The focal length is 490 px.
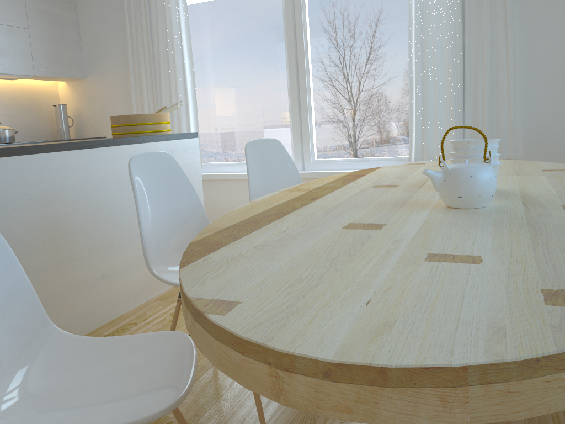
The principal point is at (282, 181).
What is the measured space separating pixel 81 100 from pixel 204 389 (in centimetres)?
403

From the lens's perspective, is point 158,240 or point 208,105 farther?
point 208,105

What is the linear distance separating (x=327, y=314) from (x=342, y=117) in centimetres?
353

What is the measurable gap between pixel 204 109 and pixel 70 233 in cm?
245

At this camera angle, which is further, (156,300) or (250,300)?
(156,300)

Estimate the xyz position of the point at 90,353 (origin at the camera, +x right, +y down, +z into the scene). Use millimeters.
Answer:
(-459, 411, 1165)

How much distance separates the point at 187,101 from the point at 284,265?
3.80 meters

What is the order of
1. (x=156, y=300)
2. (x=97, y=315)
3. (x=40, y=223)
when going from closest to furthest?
(x=40, y=223), (x=97, y=315), (x=156, y=300)

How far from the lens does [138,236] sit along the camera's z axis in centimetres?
278

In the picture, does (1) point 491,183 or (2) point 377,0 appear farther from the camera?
(2) point 377,0

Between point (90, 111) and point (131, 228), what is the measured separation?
2.76 metres

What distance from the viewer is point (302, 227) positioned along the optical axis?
1.16 metres

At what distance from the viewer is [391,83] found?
12.7ft

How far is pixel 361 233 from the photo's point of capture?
1.06 meters

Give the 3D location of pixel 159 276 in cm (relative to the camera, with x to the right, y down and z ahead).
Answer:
(-41, 32, 163)

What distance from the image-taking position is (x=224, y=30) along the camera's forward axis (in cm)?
440

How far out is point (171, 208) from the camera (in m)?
1.87

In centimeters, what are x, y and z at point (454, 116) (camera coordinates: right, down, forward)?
(123, -46, 349)

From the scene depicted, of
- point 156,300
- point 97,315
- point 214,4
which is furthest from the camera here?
point 214,4

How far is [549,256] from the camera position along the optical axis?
0.81 meters

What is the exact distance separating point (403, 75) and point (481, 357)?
11.7ft

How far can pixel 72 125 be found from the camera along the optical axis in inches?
199

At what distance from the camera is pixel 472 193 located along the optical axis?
3.99ft
